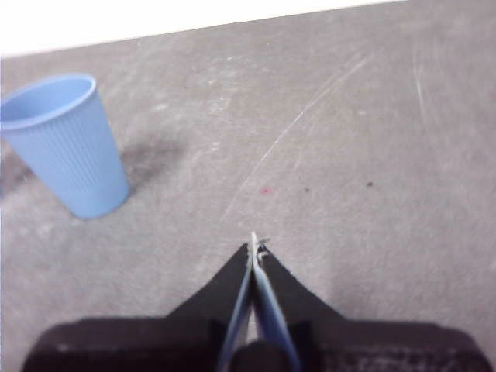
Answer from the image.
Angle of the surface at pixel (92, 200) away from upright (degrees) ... 2
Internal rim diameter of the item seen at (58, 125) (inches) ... 3.0
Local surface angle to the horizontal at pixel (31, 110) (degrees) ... 87
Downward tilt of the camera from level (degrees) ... 40
